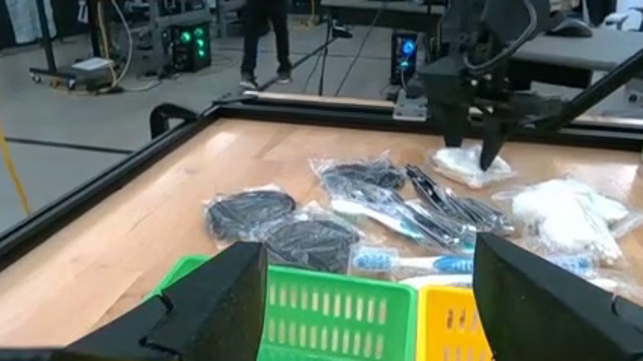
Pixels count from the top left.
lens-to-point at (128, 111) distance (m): 3.718
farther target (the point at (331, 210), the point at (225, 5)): point at (225, 5)
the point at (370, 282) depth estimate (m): 0.302
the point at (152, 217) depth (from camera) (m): 0.489
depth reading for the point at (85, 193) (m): 0.504
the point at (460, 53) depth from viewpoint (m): 0.527
